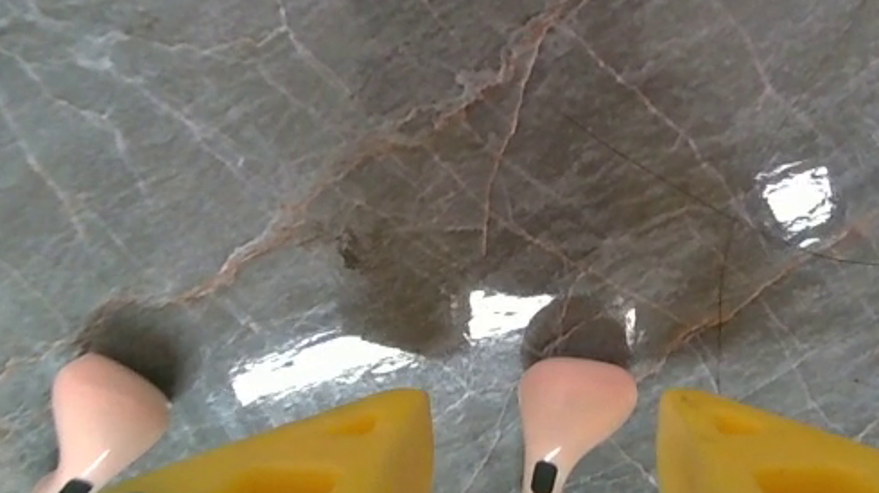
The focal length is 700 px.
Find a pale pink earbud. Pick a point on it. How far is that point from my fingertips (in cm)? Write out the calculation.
Where the fingertips would meet: at (546, 419), depth ≈ 9.3 cm
Pale pink earbud: at (112, 416), depth ≈ 9.5 cm
Ahead = object depth - fingertip depth = 9.5 - 9.3 = 0.2 cm
Right of the fingertips ≈ -6.0 cm
Down from the fingertips ≈ 0.1 cm
Total distance = √(ahead² + right² + down²) = √(0.2² + (-6.0)² + 0.1²) = 6.0 cm
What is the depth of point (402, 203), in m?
0.095
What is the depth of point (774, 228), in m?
0.096
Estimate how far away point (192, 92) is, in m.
0.090
